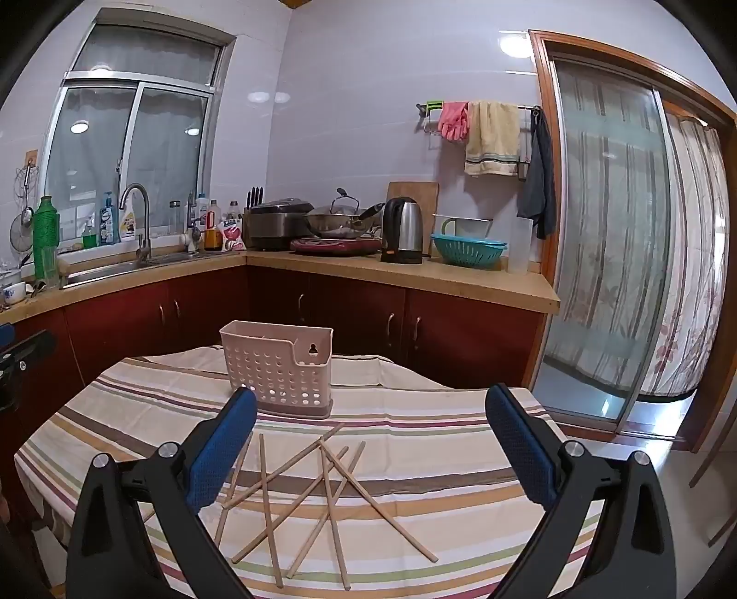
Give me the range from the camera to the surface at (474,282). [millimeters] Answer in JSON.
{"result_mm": 719}
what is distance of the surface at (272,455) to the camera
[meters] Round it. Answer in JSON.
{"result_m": 0.36}
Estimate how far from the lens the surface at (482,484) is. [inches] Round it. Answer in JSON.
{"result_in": 13}
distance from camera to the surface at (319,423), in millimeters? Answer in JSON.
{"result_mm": 447}
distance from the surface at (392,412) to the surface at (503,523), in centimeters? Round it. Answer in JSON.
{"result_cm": 28}
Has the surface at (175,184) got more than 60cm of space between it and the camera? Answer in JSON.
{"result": true}
